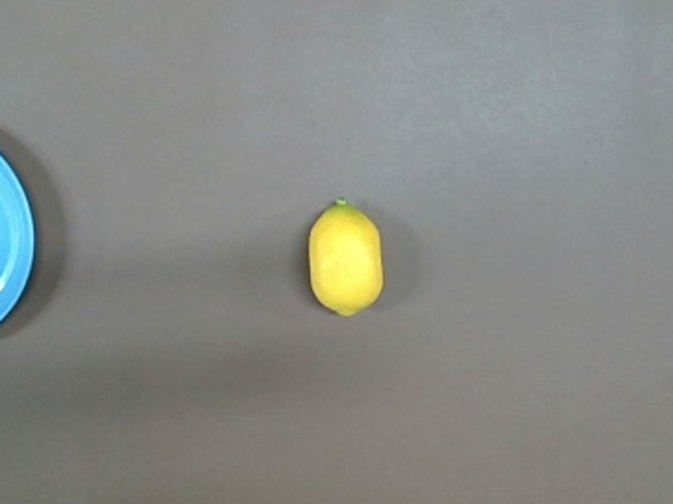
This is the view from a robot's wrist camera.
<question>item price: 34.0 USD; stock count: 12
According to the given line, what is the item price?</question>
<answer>The item price is 34.0 USD.</answer>
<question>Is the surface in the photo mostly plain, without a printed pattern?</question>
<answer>Yes, it's plain.</answer>
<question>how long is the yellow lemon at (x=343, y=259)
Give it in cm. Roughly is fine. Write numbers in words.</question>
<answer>nine centimetres</answer>
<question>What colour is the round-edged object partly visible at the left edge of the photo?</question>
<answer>Bright blue</answer>
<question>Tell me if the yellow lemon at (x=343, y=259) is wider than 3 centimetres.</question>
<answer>yes</answer>
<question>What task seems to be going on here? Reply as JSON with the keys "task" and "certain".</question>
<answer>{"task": "possibly picking up the lemon, perhaps to put it on the blue dish", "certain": false}</answer>
